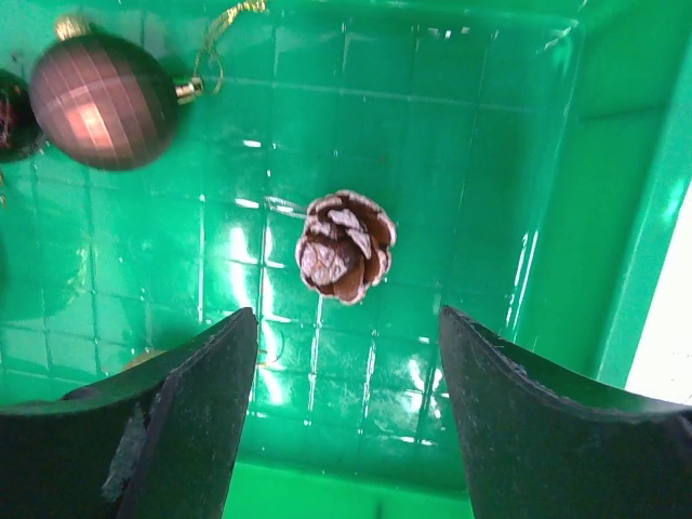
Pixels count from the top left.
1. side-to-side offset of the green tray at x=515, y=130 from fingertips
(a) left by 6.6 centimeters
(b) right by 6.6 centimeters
(b)
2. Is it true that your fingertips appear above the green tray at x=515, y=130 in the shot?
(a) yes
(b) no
(b)
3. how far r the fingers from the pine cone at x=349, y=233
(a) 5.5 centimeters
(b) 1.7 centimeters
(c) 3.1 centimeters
(c)
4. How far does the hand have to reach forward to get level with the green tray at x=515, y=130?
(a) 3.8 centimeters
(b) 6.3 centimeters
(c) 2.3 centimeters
(b)
